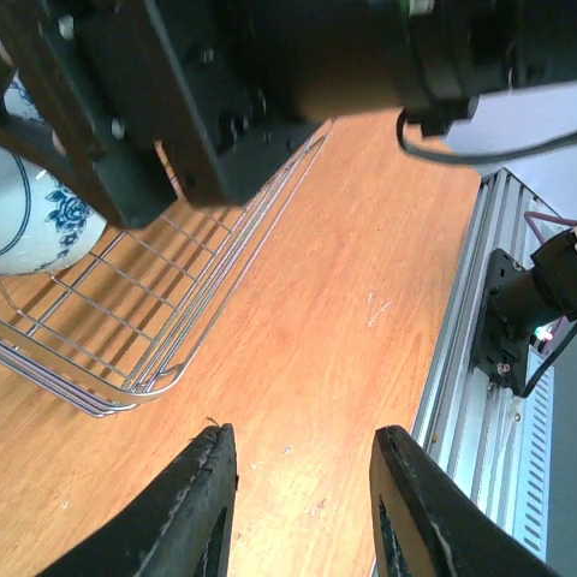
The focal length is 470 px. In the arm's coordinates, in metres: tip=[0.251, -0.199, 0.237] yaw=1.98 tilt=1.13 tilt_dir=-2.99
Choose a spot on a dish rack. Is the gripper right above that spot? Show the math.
Dish rack: pixel (107, 331)
Spot straight below the gripper: (107, 548)
Offset right in the picture ~ -0.031 m
Offset up in the picture ~ 0.129 m
Picture right, in the arm's axes = (cos(yaw), sin(yaw)) = (cos(1.98), sin(1.98)) = (-0.398, 0.917)
Picture up, in the arm's axes = (-sin(yaw), cos(yaw)) = (-0.917, -0.398)
Move = offset right * picture right + offset up * picture up = -0.031 * (-0.398, 0.917) + 0.129 * (-0.917, -0.398) = (-0.106, -0.080) m
New position = tip + move = (0.251, -0.199) + (-0.106, -0.080) = (0.145, -0.279) m
Length of the move = sqrt((-0.106)**2 + (-0.080)**2) = 0.133 m
Lined up (within 0.02 m)? 0.133 >= 0.02, so no
